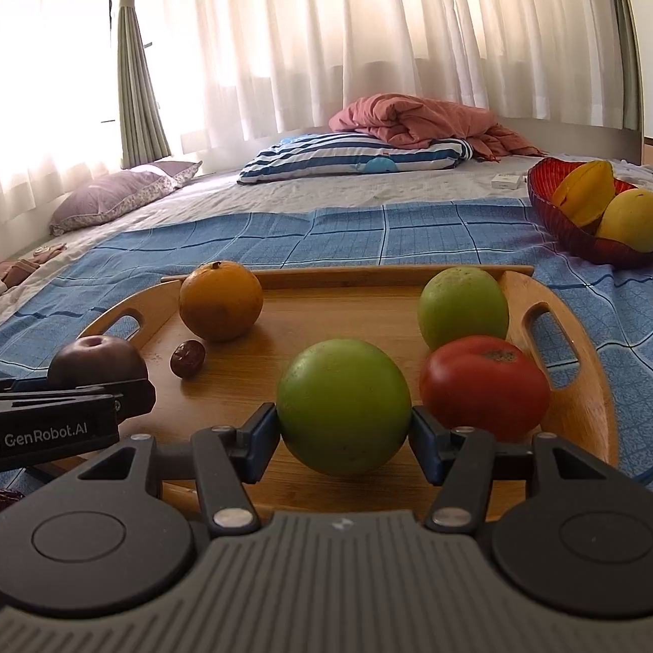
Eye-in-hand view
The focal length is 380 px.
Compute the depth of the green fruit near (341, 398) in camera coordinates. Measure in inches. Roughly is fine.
5 in
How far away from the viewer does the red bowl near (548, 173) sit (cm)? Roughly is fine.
44 cm
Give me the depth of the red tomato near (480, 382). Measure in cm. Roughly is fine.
16 cm
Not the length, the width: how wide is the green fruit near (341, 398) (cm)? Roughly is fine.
5 cm
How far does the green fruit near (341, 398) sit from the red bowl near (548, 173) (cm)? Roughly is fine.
49 cm
